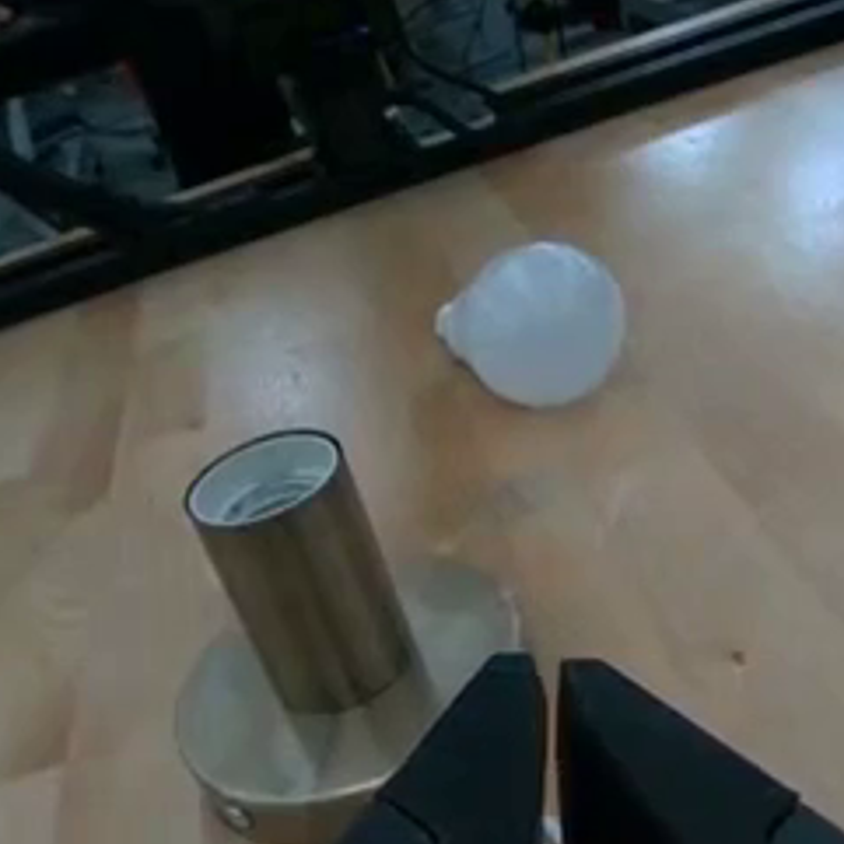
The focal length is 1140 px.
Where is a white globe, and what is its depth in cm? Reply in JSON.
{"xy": [537, 316], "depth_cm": 40.6}
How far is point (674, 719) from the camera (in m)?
0.090
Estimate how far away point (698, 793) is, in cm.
7.6
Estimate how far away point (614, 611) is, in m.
0.327
